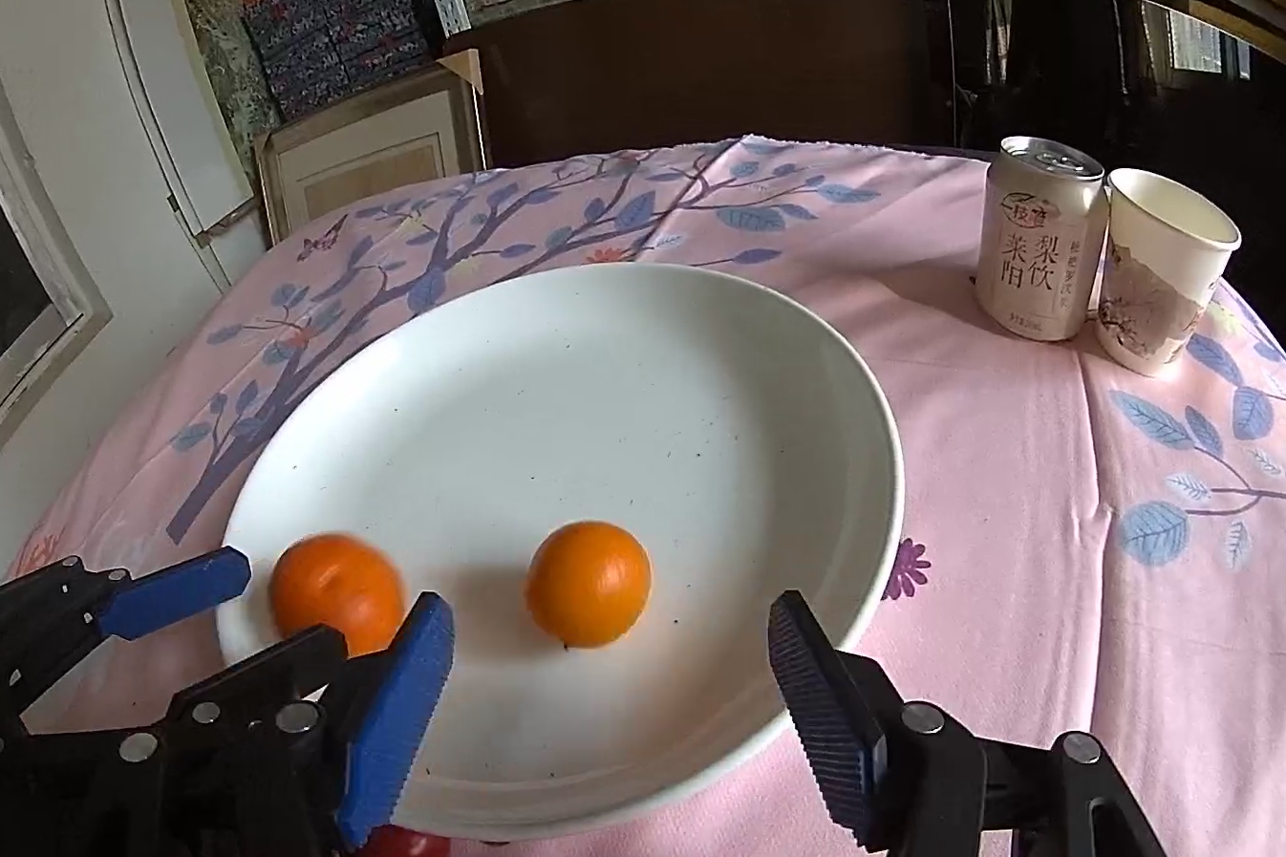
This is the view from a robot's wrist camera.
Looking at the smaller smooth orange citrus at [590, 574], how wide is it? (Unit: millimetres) 35 millimetres.
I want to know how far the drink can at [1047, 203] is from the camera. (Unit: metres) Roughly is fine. 0.19 metres.
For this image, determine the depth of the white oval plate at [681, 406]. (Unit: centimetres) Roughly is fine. 24 centimetres.
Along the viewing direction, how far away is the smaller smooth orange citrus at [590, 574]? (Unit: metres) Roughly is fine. 0.16 metres.
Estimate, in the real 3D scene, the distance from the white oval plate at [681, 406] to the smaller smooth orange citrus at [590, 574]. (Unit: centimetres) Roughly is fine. 10 centimetres.
